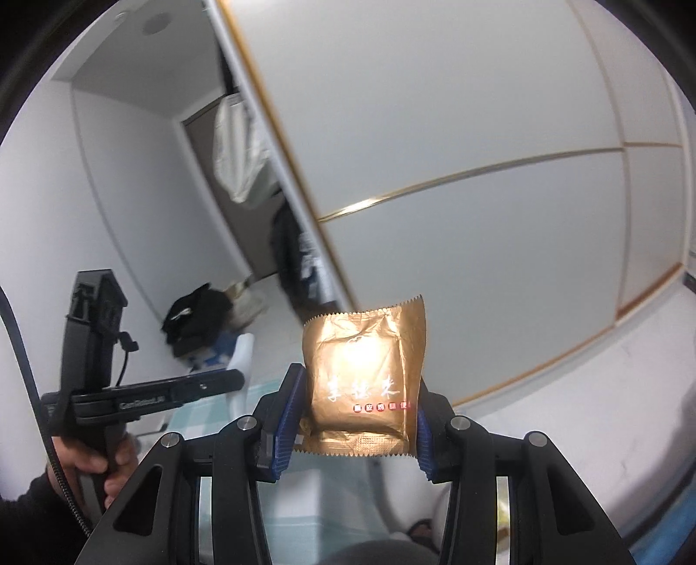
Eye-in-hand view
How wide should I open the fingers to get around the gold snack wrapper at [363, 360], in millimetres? roughly 46mm
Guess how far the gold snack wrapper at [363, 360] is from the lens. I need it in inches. roughly 4.1in
